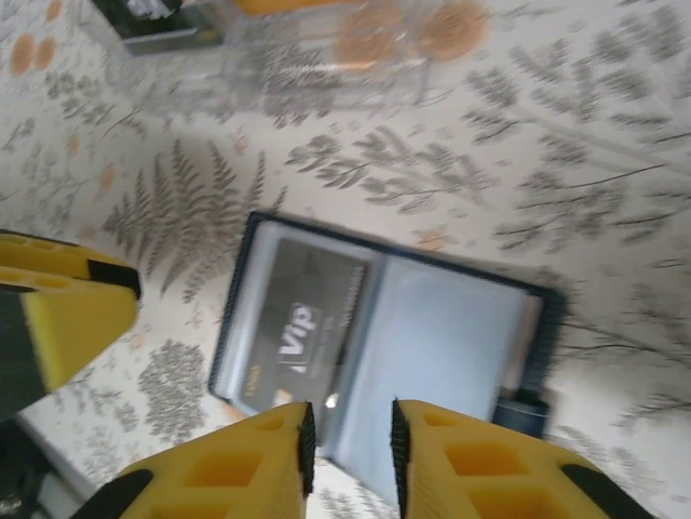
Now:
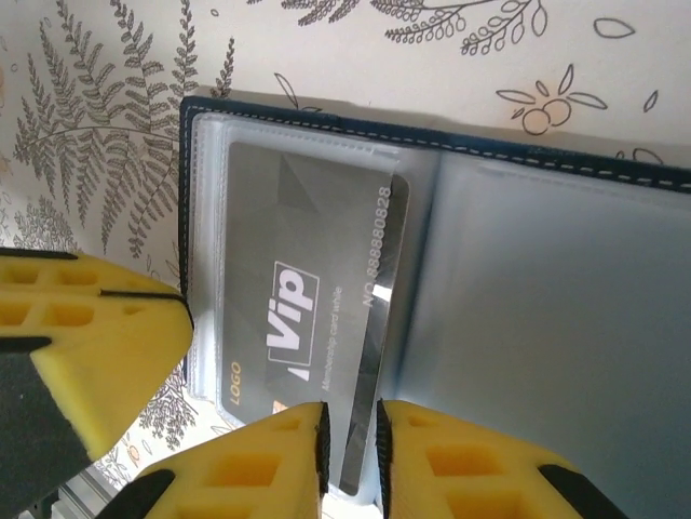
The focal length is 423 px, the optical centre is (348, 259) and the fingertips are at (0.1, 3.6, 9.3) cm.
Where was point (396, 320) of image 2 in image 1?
[358, 335]
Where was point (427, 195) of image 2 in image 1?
[377, 272]
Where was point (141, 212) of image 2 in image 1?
[200, 273]
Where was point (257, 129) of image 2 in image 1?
[296, 233]
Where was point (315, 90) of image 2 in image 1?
[327, 218]
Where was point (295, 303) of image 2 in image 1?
[303, 326]
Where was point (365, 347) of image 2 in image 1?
[340, 349]
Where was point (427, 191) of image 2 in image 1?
[377, 271]
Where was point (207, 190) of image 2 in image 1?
[258, 263]
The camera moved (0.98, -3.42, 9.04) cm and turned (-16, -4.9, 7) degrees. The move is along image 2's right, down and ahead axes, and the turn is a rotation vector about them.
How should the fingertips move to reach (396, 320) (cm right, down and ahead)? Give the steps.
Match in image 1: (358, 335)
Lens distortion: small
With the camera's turn undone = (358, 335) rotated by (16, 4.9, -7) degrees = (396, 212)
Parallax in y = 212 - 320 = -108 px
Pixels from centre = 212 - 259 = -47 px
Depth = (focal length * move down - pixels from centre * move ahead) / parallax = (423 * (-3.42) - (-47) * 9.04) / (-108) = (-1446.66 - (-424.88)) / (-108) = -1021.78 / (-108) = 9.5 cm
Right of the camera = (x - centre x) * depth / focal length = (396 - 348) * 9.5 / 423 = 1.1 cm
Down from the camera = (y - centre y) * depth / focal length = (320 - 259) * 9.5 / 423 = 1.4 cm
Offset = (right, down, depth) - fingertips = (1.1, 1.4, 9.5) - (0.1, 3.6, 9.3) = (1.0, -2.2, 0.2) cm
Between the fingers? no
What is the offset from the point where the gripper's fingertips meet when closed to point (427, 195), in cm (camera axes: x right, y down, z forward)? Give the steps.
Match in image 1: (377, 272)
Lens distortion: small
With the camera's turn undone = (377, 272) rotated by (16, 4.9, -7) degrees = (409, 145)
Parallax in y = 145 - 195 = -50 px
Pixels from centre = 145 - 259 = -114 px
Depth = (focal length * move down - pixels from centre * move ahead) / parallax = (423 * (-3.42) - (-114) * 9.04) / (-50) = (-1446.66 - (-1030.56)) / (-50) = -416.1 / (-50) = 8.3 cm
Right of the camera = (x - centre x) * depth / focal length = (427 - 348) * 8.3 / 423 = 1.6 cm
Down from the camera = (y - centre y) * depth / focal length = (195 - 259) * 8.3 / 423 = -1.3 cm
Offset = (right, down, depth) - fingertips = (1.6, -1.3, 8.3) - (0.1, 3.6, 9.3) = (1.5, -4.9, -1.0) cm
Between the fingers? no
